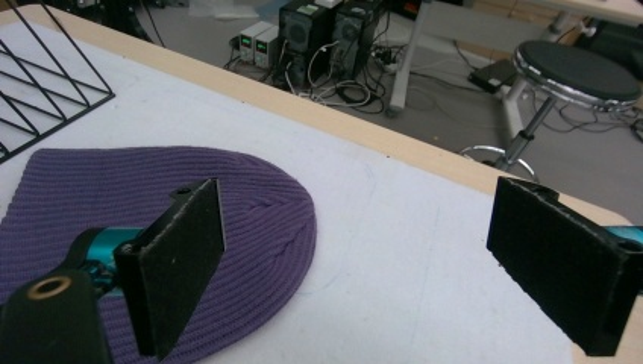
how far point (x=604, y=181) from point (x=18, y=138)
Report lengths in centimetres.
Approx. 202.8 cm.
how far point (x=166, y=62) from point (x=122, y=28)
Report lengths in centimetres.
Approx. 106.2 cm.
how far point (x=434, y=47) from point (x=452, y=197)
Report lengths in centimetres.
Approx. 226.9 cm.
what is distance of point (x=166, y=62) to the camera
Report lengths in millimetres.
Approx. 508 mm.
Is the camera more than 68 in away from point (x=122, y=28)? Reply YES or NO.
NO.
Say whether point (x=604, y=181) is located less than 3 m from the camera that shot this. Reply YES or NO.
YES.
